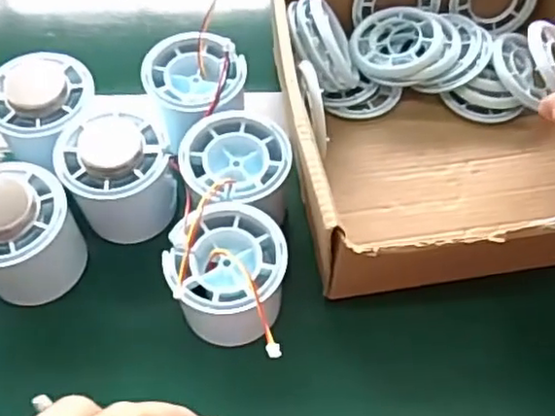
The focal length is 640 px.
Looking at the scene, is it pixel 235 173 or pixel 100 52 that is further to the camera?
pixel 100 52

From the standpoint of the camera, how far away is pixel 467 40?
0.393 metres

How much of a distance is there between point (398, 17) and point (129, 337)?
9.94 inches

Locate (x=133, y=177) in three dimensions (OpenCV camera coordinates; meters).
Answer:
(-0.070, -0.015, 0.319)

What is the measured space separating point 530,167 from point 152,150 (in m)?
0.218

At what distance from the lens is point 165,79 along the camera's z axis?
353 mm

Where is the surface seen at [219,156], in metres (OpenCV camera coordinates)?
(-0.030, -0.026, 0.334)

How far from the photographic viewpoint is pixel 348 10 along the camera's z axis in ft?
1.327

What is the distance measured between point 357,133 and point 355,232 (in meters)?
0.071

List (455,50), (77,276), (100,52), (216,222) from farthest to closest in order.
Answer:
1. (100,52)
2. (455,50)
3. (77,276)
4. (216,222)

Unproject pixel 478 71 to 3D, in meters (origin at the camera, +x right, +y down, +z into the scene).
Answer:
(0.122, -0.083, 0.384)

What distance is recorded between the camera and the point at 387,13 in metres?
0.405

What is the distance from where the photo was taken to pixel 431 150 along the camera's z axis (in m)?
0.383

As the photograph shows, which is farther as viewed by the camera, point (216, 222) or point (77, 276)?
point (77, 276)

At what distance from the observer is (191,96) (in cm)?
34.9

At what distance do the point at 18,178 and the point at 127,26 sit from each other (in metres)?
0.177

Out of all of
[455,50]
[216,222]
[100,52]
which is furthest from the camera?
[100,52]

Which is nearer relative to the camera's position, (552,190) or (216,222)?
(216,222)

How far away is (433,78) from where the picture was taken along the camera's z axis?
0.385m

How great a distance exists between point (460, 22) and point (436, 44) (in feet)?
0.097

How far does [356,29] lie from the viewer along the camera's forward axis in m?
0.407

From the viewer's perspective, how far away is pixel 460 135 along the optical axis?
39.0cm
